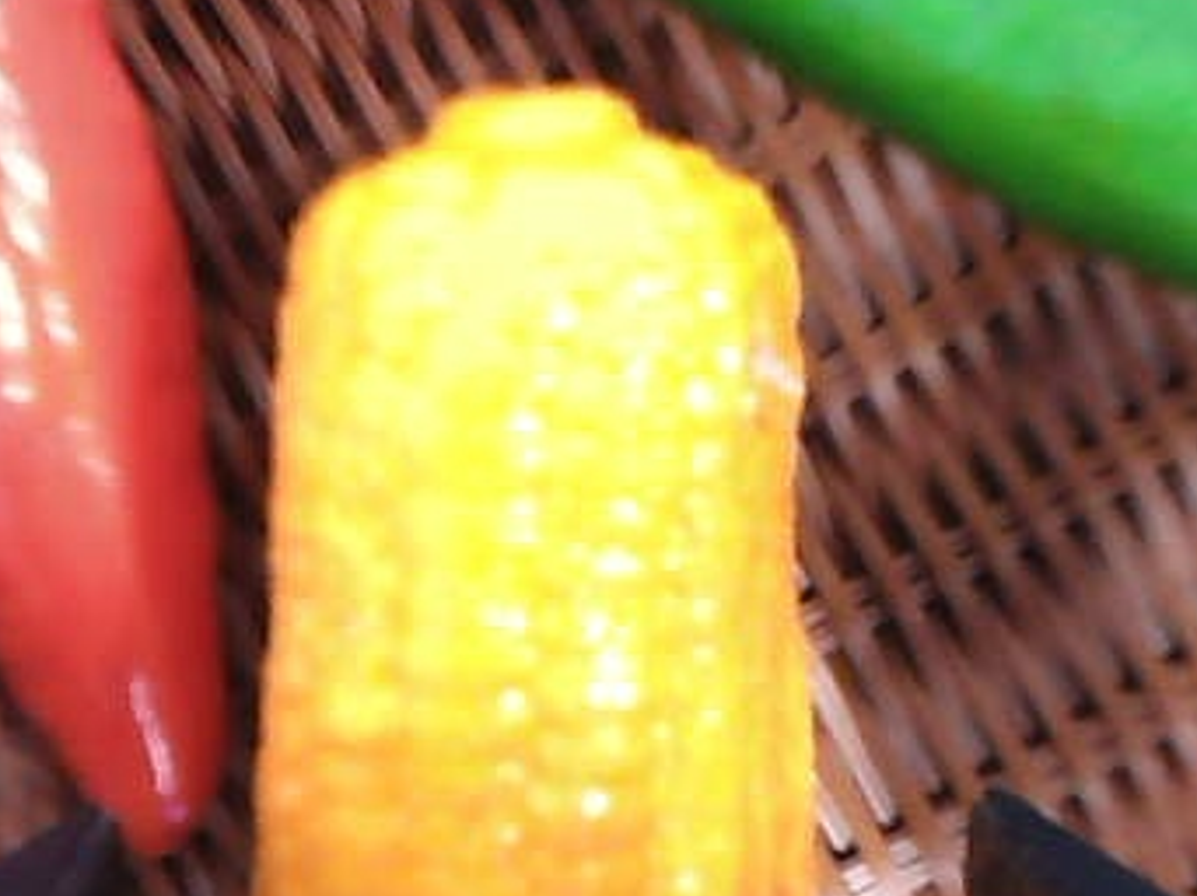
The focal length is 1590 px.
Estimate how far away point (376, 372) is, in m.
0.120
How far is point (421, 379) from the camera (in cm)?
11.8
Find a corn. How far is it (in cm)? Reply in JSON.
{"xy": [533, 708], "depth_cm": 11.7}
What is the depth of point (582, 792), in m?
0.117
